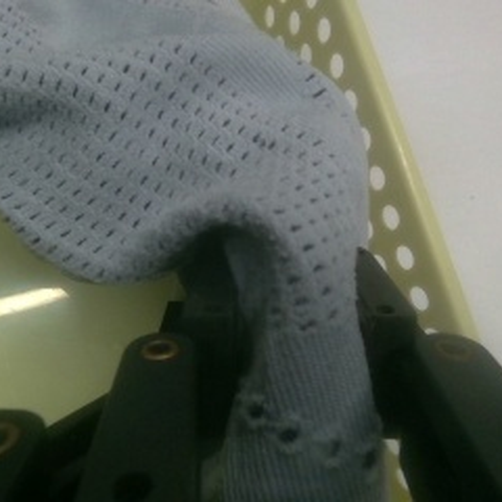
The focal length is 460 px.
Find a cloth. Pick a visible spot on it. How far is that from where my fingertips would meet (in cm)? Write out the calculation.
Where the fingertips would meet: at (275, 281), depth: about 11.4 cm
Cloth: at (295, 304), depth: about 8.0 cm
Forward = object depth - fingertip depth = 8.0 - 11.4 = -3.4 cm
Right of the fingertips: about 0.1 cm
Down from the fingertips: about 0.2 cm
Distance = sqrt(forward^2 + right^2 + down^2) = sqrt((-3.4)^2 + 0.1^2 + 0.2^2) = 3.4 cm
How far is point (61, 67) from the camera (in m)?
0.09
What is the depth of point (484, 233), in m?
0.26
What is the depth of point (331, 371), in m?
0.08
